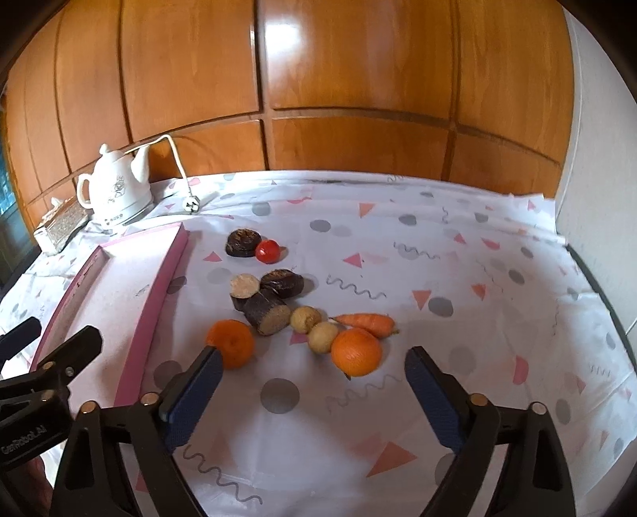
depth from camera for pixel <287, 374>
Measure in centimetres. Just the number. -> 18.5
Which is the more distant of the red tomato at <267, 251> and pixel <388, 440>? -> red tomato at <267, 251>
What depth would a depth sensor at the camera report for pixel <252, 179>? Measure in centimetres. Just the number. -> 46.5
